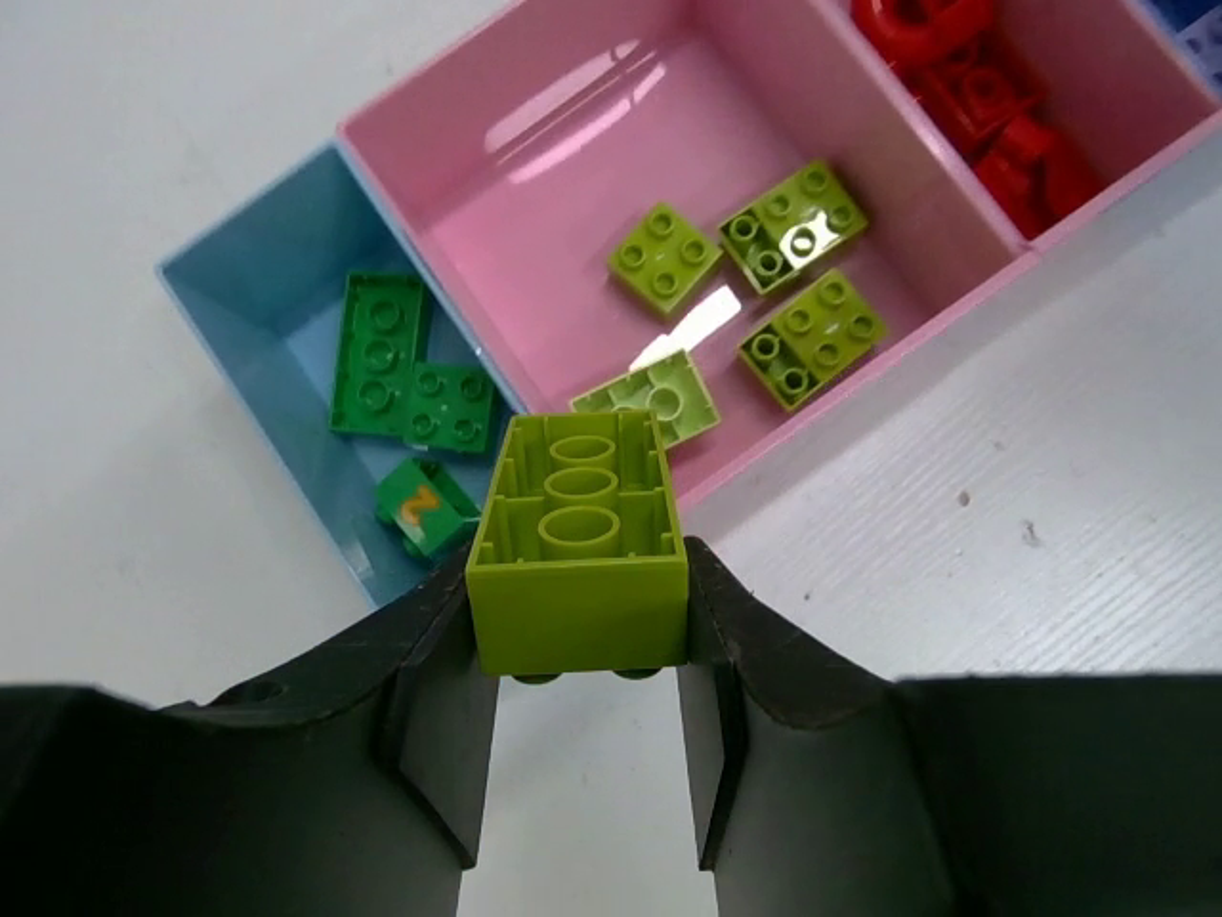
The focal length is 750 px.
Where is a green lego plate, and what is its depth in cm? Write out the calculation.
Pixel: (825, 329)
Endpoints: (763, 382), (862, 298)
Span in the image = √((862 − 763)² + (382 − 298)²) = 130 px
True span ≈ 4.7 cm
Depth = focal length × true span ÷ span in the image = 750 × 4.7 ÷ 130 = 27.1 cm
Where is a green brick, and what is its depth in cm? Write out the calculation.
Pixel: (579, 558)
Endpoints: (474, 547), (681, 539)
Span in the image = √((681 − 474)² + (547 − 539)²) = 207 px
True span ≈ 3.2 cm
Depth = focal length × true span ÷ span in the image = 750 × 3.2 ÷ 207 = 11.6 cm
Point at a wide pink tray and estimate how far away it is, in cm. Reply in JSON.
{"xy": [510, 161], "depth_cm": 30.2}
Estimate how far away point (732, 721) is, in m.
0.075
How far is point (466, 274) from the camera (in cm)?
30.2
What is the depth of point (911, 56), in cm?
26.8
